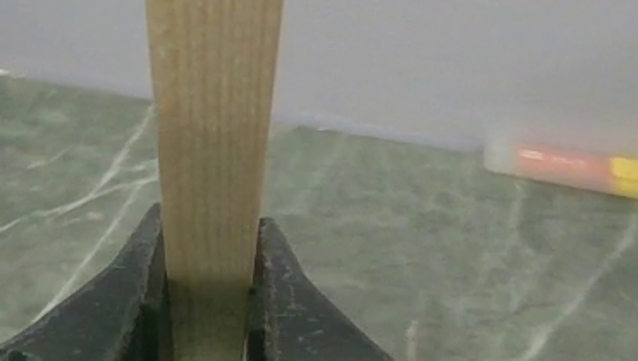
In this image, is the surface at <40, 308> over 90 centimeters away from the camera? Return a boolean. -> False
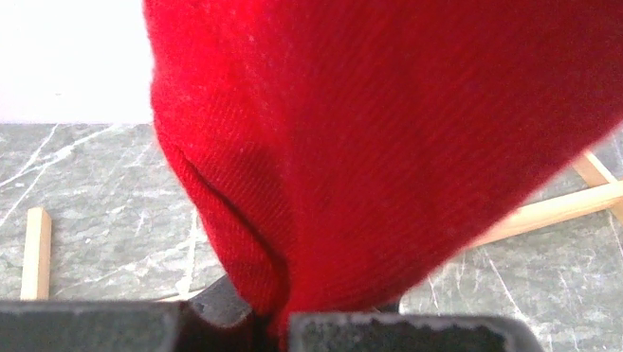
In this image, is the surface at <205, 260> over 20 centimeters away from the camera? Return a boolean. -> True
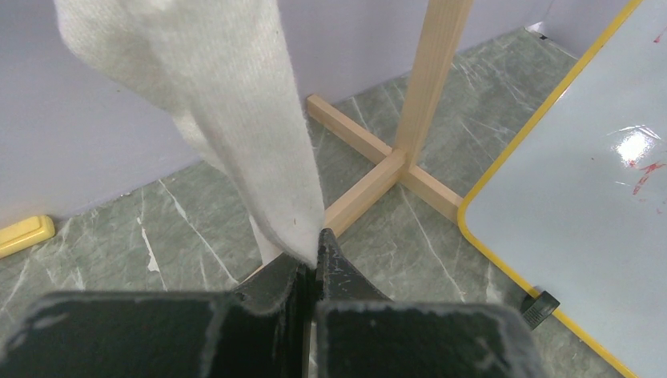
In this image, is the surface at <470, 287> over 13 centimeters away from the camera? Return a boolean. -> True
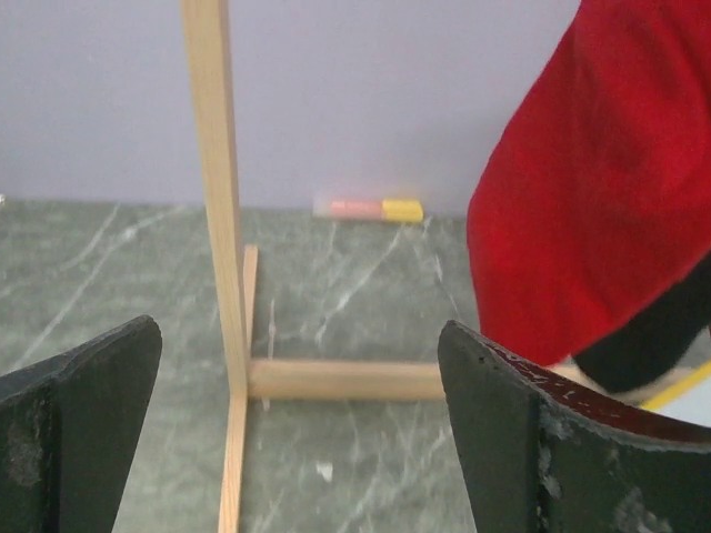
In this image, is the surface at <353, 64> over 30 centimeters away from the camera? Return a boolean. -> True
